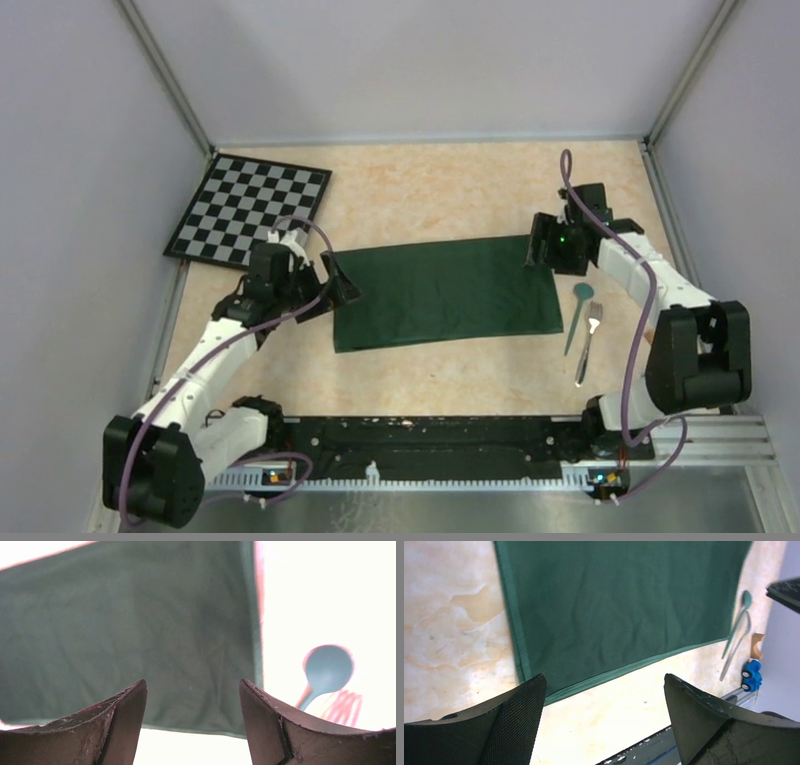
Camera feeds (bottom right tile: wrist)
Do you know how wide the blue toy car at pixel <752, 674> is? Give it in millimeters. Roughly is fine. 58 millimetres
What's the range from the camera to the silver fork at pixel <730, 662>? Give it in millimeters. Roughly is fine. 532 millimetres
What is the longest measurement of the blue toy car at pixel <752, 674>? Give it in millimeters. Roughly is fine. 101 millimetres
